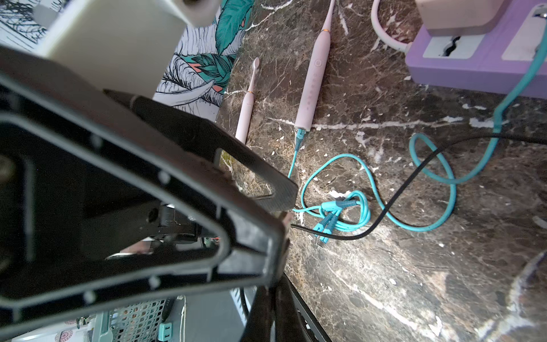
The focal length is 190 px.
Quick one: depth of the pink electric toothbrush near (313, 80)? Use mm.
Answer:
272 millimetres from the camera.
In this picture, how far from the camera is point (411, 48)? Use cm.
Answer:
Roughly 17.2 centimetres from the viewpoint.
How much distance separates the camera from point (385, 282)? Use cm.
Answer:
Looks like 18.5 centimetres.
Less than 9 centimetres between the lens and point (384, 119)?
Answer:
Nope
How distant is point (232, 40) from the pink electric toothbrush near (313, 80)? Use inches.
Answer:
Somewhere around 15.9 inches.
